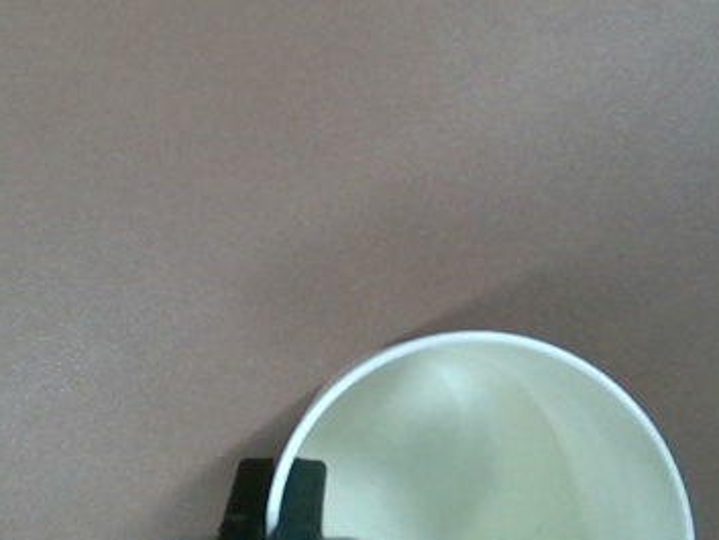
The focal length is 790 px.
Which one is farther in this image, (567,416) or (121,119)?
(121,119)

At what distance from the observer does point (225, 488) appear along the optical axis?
0.735ft

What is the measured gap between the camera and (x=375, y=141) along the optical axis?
235mm

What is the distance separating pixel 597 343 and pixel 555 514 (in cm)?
6.3

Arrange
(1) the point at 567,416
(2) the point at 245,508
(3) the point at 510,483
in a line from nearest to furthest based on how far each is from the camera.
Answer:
(2) the point at 245,508 < (1) the point at 567,416 < (3) the point at 510,483

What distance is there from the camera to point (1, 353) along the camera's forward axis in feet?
0.726

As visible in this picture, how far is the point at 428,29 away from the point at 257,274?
90mm

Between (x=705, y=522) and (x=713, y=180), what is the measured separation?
0.332 ft

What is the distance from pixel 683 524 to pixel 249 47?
0.169 m

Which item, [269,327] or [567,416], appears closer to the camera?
[567,416]

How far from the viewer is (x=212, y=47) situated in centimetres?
23.2

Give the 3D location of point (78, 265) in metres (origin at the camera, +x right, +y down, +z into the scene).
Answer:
(-0.081, -0.001, 0.225)

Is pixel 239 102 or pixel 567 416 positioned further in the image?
pixel 239 102

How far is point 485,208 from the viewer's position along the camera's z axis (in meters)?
0.236

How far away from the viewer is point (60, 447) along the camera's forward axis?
221 millimetres

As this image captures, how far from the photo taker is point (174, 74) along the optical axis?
23.1 cm

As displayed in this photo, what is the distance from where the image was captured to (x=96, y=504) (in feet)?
0.725

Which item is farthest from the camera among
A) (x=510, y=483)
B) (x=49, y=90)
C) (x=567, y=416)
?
(x=49, y=90)

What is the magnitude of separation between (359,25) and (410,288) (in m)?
0.081

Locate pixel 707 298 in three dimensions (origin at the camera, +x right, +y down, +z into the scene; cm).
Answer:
(10.4, 0.8, 24.0)

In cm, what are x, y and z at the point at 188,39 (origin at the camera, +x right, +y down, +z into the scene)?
(-5.1, -6.9, 23.2)

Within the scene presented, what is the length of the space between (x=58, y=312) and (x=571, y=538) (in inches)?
5.85

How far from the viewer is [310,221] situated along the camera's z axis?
0.759 feet
